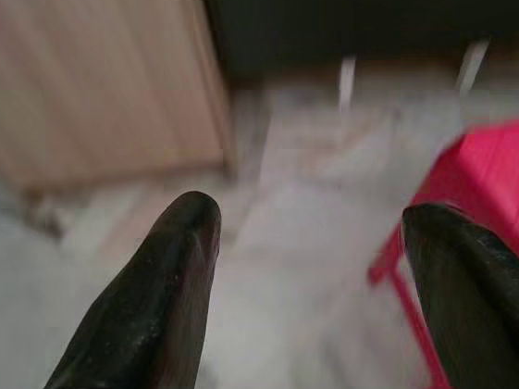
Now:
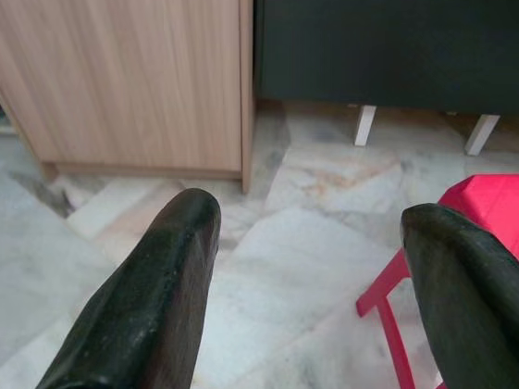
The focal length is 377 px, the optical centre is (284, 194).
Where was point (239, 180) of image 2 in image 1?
[223, 166]
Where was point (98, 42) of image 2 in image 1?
[37, 54]
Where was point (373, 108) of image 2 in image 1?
[353, 59]
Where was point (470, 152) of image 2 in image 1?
[462, 88]
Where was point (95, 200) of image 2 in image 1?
[84, 218]
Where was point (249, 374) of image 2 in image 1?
[270, 366]
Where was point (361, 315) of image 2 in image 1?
[373, 285]
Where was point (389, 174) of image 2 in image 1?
[381, 129]
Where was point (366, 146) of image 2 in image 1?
[352, 103]
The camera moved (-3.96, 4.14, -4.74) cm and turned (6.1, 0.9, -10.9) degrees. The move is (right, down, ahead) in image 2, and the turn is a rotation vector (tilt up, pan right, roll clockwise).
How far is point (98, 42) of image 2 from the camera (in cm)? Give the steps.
Match in image 1: (37, 54)
Lens distortion: small
Corrected for the turn = (37, 54) rotated by (-6.1, -0.9, 10.9) degrees = (65, 54)
Shift in x = 65 - 98 = -33 px
Pixels from centre = 65 - 284 = -219 px
Depth = (focal length * move right - pixels from centre * move ahead) / shift = (377 * (-3.96) - (-219) * (-4.74)) / (-33) = (-1492.92 - 1038.06) / (-33) = -2530.98 / (-33) = 76.7 cm
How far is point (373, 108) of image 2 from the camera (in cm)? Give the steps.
Match in image 1: (353, 59)
Lens distortion: small
Corrected for the turn = (353, 59) rotated by (-6.1, -0.9, 10.9) degrees = (365, 117)
Shift in y = 117 - 108 = 9 px, too small to triangulate
Depth: about 116.3 cm
